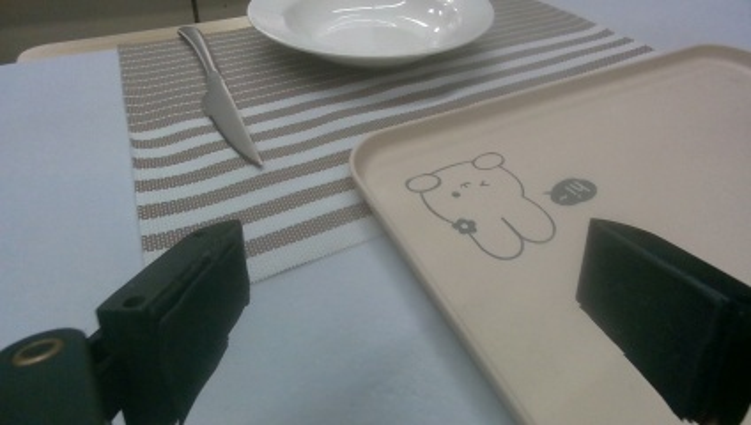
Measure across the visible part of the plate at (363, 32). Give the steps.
Physical size ≈ 16.7 cm
Edges: (263, 33), (484, 33)
Size in pixels = 484 − 263 = 221 px
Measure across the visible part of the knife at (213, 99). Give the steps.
Physical size ≈ 2.1 cm
Edges: (203, 105), (228, 93)
Size in pixels = √((228 − 203)² + (105 − 93)²) = 28 px
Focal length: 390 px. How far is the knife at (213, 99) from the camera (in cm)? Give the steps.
Depth = focal length × physical size ÷ size in pixels = 390 × 2.1 ÷ 28 = 29.2 cm
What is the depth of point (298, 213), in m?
0.21
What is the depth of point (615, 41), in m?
0.37
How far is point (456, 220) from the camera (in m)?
0.20
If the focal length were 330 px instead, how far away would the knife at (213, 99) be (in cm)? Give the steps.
Depth = focal length × physical size ÷ size in pixels = 330 × 2.1 ÷ 28 = 24.8 cm
